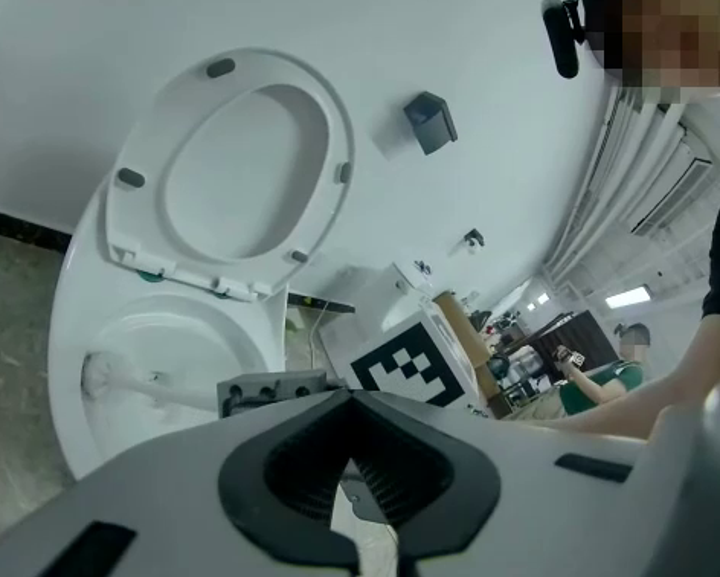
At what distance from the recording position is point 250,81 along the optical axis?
228 millimetres

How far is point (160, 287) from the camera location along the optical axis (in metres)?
0.326

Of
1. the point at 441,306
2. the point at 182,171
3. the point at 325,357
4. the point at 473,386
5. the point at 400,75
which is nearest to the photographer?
the point at 473,386

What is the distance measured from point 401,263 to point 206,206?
0.927m

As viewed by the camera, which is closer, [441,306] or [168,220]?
[168,220]

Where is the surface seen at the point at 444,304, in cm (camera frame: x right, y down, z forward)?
(87.7, 17.0, 233.6)

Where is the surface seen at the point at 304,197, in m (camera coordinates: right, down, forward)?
(-0.101, -0.165, 0.393)

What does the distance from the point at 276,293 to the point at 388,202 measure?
0.693 metres

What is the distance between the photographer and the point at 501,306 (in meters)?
4.638

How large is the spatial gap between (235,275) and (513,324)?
242.34 inches

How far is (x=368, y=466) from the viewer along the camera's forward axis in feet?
0.304

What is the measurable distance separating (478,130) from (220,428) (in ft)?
3.972

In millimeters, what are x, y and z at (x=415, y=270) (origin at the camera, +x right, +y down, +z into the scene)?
(282, -88, 1154)

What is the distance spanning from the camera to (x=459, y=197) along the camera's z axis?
46.74 inches

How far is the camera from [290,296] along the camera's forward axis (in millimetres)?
1220

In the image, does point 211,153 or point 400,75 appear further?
point 400,75

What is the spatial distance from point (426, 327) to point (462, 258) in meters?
1.954

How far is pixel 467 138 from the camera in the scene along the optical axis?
85.0 centimetres

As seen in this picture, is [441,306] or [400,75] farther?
[441,306]

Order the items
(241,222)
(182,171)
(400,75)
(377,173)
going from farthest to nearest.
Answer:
(377,173)
(400,75)
(241,222)
(182,171)

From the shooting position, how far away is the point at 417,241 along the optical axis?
135.6 cm

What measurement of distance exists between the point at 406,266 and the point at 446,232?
0.500 metres

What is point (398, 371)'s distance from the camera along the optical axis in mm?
132
